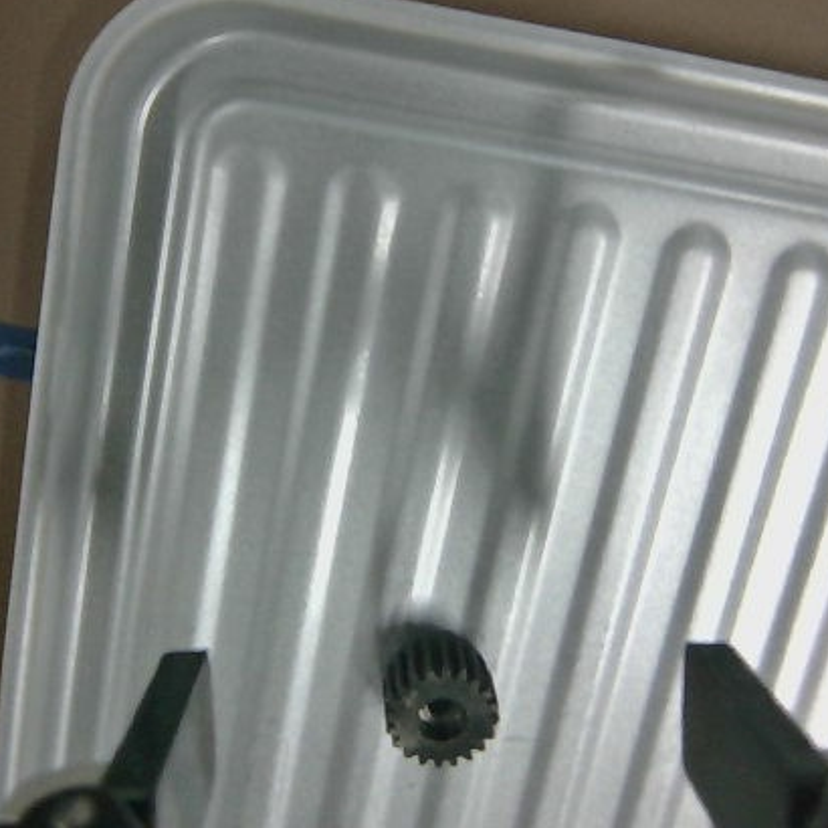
Determine whether the small black toothed bearing gear is narrower than 1.8 inches. Answer yes or no. -> Yes.
